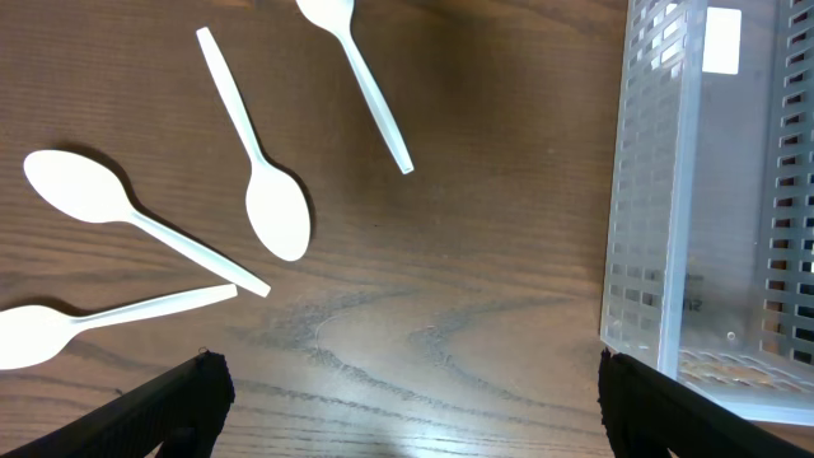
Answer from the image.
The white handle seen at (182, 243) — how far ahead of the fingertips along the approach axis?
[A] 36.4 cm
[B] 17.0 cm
B

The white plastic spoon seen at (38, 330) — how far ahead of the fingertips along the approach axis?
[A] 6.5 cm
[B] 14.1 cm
B

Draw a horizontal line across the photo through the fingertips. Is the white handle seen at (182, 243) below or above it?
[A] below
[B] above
B

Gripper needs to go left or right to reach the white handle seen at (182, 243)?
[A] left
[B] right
A

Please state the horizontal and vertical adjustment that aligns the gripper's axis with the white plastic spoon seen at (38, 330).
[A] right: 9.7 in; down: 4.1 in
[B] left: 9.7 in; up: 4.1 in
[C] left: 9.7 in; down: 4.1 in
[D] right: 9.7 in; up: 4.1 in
C

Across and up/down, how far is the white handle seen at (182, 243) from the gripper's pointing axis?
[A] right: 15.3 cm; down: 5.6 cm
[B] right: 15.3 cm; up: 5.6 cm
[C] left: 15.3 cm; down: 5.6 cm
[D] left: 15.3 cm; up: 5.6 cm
C

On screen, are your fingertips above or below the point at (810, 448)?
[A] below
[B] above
B

